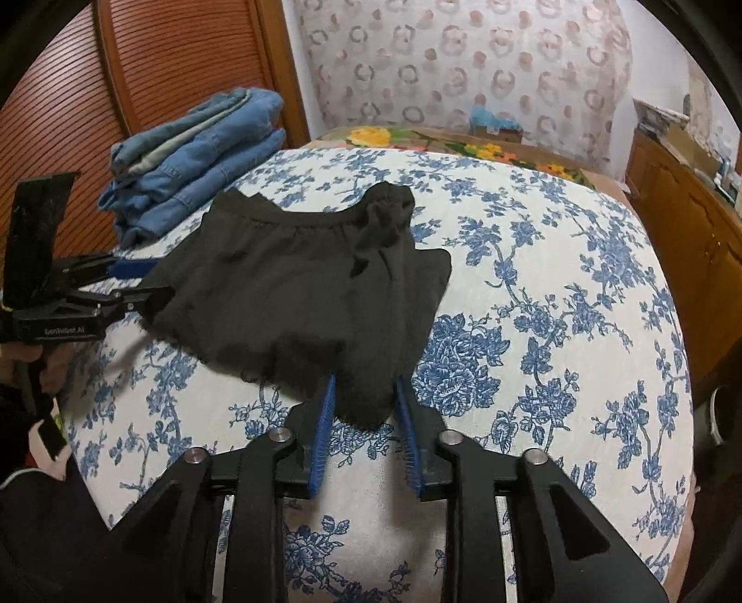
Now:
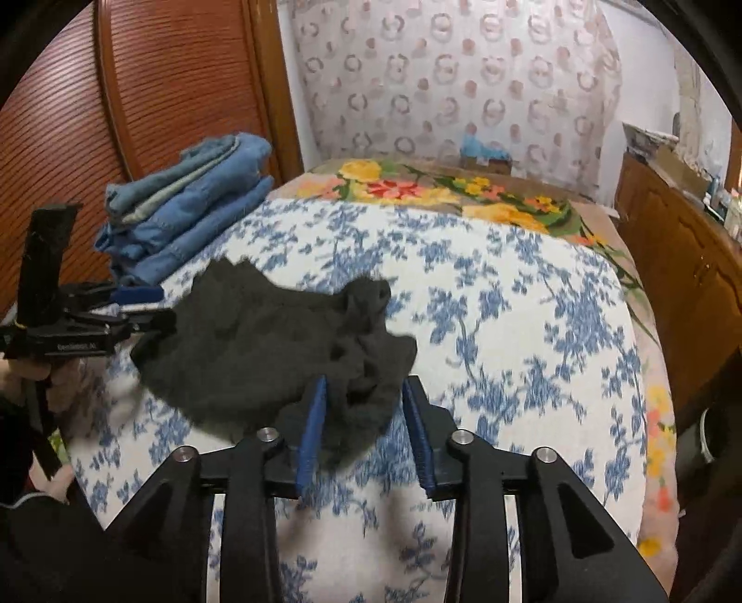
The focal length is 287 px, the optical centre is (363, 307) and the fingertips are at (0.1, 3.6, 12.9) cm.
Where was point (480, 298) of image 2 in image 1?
[512, 227]
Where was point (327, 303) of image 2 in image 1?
[345, 219]
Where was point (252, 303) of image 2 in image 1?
[269, 229]
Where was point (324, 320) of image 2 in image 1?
[342, 236]
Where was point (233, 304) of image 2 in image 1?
[244, 232]
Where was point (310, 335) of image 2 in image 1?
[328, 253]
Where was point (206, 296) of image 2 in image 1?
[215, 230]
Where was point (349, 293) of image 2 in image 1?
[369, 203]
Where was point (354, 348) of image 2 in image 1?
[376, 262]
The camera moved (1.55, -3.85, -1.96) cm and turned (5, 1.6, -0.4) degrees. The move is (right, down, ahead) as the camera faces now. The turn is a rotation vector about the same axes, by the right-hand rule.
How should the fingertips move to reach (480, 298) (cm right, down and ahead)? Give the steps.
Match in image 1: (512, 227)
Lens distortion: too large to triangulate
Depth by eye ≈ 23.5 cm
Right of the camera ≈ 10.1 cm
Down from the camera ≈ -0.8 cm
Offset = (right, down, depth) − fingertips = (10.1, -0.8, 23.5) − (0.1, 3.6, 12.9) = (10.0, -4.4, 10.6) cm
Would closing now pinch that exact spot? no
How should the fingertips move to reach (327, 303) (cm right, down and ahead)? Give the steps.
Match in image 1: (345, 219)
Lens distortion: small
Corrected for the turn = (345, 219) rotated by (-5, -1.6, 0.4) degrees = (338, 245)
Shift in y = 245 − 303 = -58 px
Pixels from centre = 245 − 307 = -62 px
Depth = (focal length × move down − pixels from centre × move ahead) ÷ shift = (287 × (-3.85) − (-62) × (-1.96)) ÷ (-58) = (-1104.95 − 121.52) ÷ (-58) = -1226.47 ÷ (-58) = 21.1 cm
Right of the camera = (x − centre x) × depth ÷ focal length = (327 − 363) × 21.1 ÷ 287 = -2.6 cm
Down from the camera = (y − centre y) × depth ÷ focal length = (303 − 307) × 21.1 ÷ 287 = -0.3 cm
Offset = (right, down, depth) − fingertips = (-2.6, -0.3, 21.1) − (0.1, 3.6, 12.9) = (-2.7, -3.9, 8.2) cm
Would closing now pinch that exact spot? no
